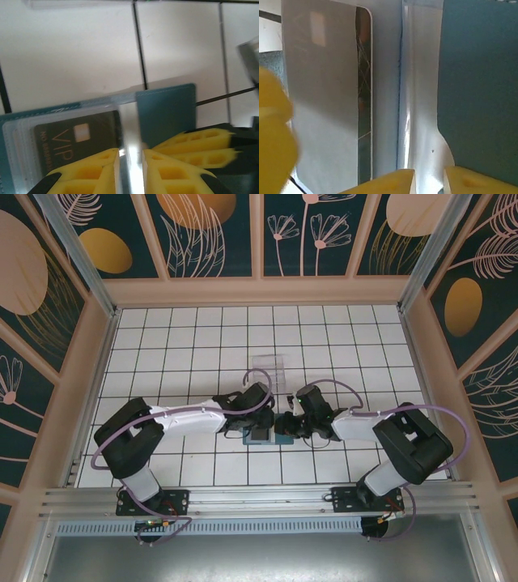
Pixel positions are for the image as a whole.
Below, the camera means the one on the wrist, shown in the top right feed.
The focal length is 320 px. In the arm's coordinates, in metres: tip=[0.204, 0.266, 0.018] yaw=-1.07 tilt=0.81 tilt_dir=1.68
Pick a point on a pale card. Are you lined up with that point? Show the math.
Pale card: pixel (322, 103)
Where the gripper would land if lowered vertically: (440, 177)
Error right in the picture ~ -0.042 m
Error up in the picture ~ 0.019 m
Picture right, in the arm's axes = (cos(yaw), sin(yaw)) = (cos(-1.07), sin(-1.07)) = (0.480, -0.877)
Picture up, in the arm's axes = (-sin(yaw), cos(yaw)) = (0.877, 0.480)
Move = error right * picture right + error up * picture up = -0.042 * (0.480, -0.877) + 0.019 * (0.877, 0.480) = (-0.003, 0.046) m
Target = tip + move = (0.204, 0.266) + (-0.003, 0.046) = (0.201, 0.312) m
Length of the move = sqrt((-0.003)**2 + 0.046**2) = 0.046 m
Lined up (within 0.02 m)? 0.046 >= 0.02, so no
